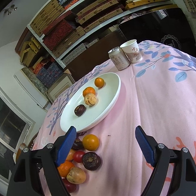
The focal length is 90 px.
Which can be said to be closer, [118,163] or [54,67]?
[118,163]

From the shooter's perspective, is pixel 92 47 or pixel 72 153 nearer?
pixel 72 153

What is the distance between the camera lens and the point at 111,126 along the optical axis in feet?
0.673

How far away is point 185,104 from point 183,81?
0.059m

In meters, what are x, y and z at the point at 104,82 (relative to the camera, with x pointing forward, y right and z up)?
(0.350, 0.024, 0.059)

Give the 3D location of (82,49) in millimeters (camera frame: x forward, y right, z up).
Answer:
(1120, -223, 657)

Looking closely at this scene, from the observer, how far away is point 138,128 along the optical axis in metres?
0.095

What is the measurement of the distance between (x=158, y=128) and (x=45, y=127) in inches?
22.27

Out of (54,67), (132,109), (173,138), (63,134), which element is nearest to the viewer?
(173,138)

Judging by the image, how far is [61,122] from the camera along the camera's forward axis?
1.010 feet

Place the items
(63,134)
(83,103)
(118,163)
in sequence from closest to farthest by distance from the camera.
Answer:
(118,163), (63,134), (83,103)

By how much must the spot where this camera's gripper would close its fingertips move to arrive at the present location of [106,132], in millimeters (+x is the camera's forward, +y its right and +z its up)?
(76, 6, -35)

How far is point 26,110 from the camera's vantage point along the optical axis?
1.140m

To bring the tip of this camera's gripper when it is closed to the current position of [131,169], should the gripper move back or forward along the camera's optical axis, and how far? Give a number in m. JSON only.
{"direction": "back", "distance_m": 0.019}

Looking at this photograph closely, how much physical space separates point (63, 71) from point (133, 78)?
134.3 centimetres

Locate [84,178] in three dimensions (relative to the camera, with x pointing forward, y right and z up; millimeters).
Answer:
(128, -31, -153)

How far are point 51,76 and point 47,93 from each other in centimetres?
31.7

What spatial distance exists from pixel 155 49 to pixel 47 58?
6.085ft

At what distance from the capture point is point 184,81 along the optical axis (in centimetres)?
13.1

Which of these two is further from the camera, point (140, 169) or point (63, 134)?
point (63, 134)

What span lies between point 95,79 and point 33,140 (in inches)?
47.01

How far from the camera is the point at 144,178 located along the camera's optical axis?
0.276 ft

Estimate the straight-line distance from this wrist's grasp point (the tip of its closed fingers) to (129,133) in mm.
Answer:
64

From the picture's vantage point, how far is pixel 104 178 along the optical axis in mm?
121

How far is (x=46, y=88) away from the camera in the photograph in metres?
1.596

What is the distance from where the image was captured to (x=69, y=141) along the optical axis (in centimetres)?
8.9

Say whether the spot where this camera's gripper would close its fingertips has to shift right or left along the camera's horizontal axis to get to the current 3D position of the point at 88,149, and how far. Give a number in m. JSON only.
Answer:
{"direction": "left", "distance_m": 0.035}
